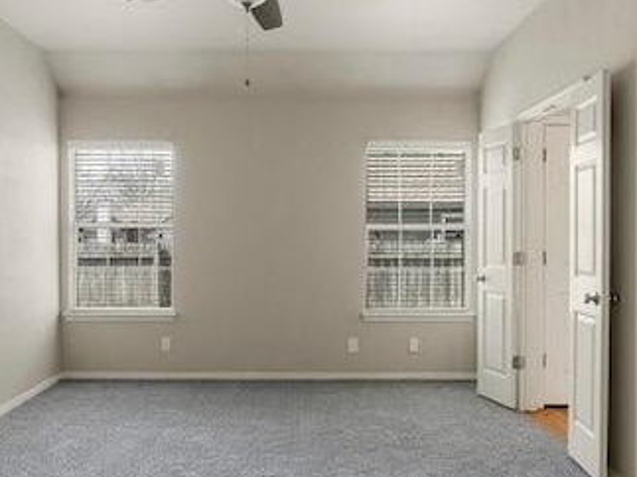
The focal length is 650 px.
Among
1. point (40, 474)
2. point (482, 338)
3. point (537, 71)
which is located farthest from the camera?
point (482, 338)

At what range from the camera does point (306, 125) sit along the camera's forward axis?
5.65 metres

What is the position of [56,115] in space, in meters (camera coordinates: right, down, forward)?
(-2.27, -1.06, 5.51)

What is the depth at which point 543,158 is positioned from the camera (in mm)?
4769

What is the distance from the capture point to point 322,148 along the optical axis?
5.66m

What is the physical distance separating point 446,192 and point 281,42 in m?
1.98

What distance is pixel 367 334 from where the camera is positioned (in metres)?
5.68

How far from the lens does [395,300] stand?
5.81 metres

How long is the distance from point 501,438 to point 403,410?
2.63ft

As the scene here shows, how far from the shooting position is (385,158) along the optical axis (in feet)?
18.9

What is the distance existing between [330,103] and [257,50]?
32.2 inches

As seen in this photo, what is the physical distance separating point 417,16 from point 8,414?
12.9 feet

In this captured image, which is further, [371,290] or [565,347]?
[371,290]

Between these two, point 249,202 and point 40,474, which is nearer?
point 40,474

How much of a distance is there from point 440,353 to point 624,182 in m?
2.83

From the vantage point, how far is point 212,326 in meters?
5.62

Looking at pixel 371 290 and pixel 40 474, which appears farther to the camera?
pixel 371 290

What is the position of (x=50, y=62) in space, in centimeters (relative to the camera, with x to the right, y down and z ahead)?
(-222, -146, 528)

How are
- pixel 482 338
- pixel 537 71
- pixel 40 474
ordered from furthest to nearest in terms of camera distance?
1. pixel 482 338
2. pixel 537 71
3. pixel 40 474

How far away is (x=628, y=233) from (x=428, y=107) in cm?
285

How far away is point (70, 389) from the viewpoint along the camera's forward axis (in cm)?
514

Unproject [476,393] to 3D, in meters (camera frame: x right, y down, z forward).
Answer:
(1.25, 1.23, 5.16)

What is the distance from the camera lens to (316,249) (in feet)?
18.6
